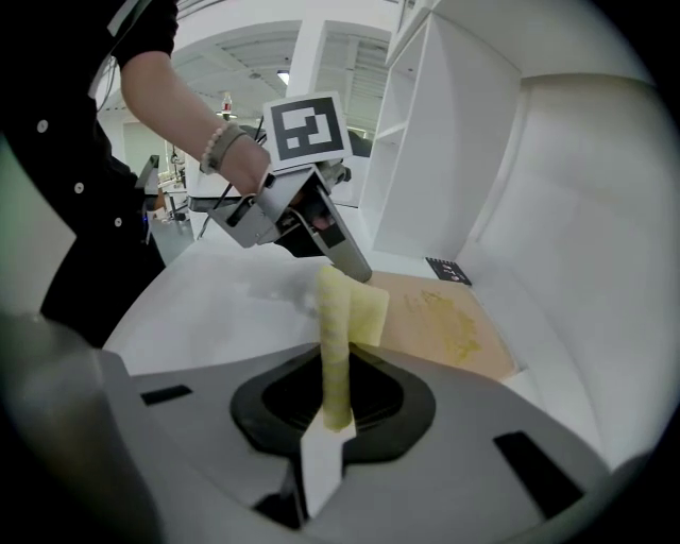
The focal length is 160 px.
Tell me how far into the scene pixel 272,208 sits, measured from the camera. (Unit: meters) approximately 0.124 m
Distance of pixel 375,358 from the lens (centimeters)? approximately 8.0 cm
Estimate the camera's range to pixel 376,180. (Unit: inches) approximately 19.4 in
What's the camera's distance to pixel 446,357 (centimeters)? approximately 11.9 cm
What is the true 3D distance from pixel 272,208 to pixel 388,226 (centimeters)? approximately 25.0 cm
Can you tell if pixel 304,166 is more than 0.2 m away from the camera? no
